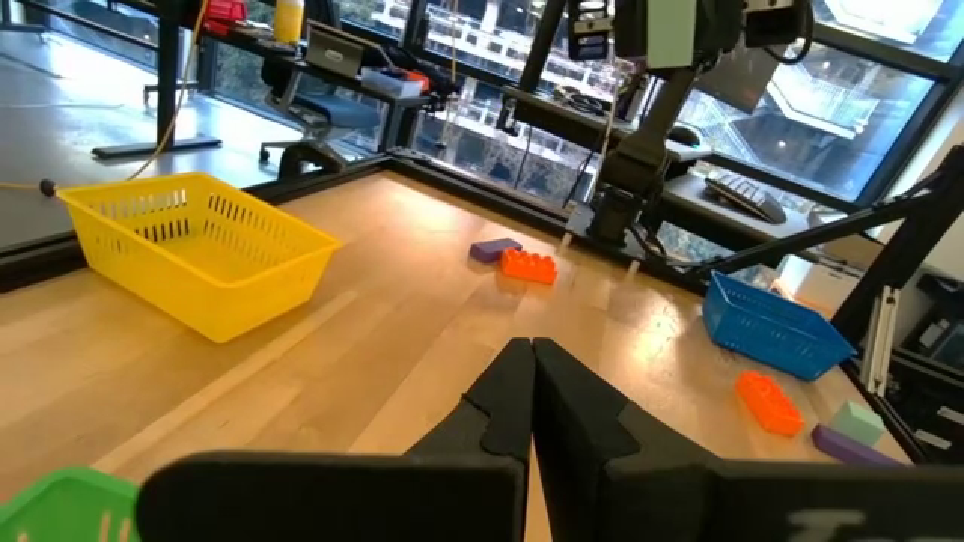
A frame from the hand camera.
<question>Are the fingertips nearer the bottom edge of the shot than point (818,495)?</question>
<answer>No</answer>
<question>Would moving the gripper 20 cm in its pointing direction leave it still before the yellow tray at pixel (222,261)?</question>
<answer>Yes</answer>
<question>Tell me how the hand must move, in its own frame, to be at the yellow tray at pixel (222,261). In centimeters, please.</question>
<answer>23.6 to the left; 7.3 down; 29.3 forward</answer>
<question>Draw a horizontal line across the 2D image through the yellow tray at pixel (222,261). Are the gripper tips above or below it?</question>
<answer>Below</answer>
